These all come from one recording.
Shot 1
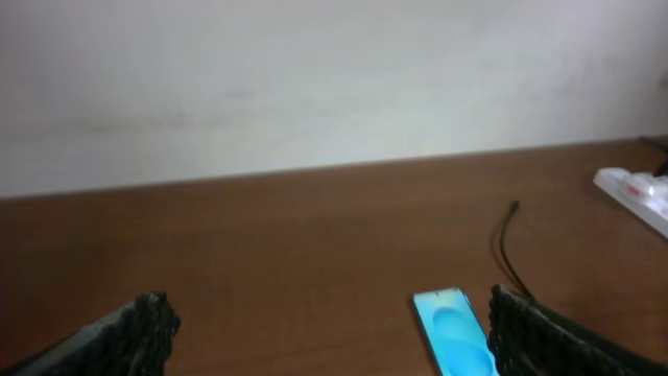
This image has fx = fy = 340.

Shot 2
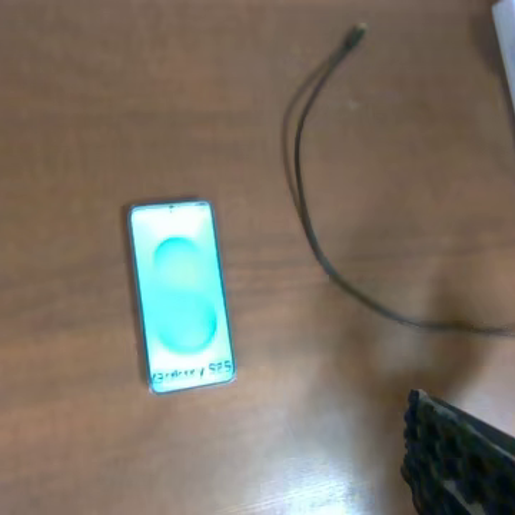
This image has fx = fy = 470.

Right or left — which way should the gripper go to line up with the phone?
left
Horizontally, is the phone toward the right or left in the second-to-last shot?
right
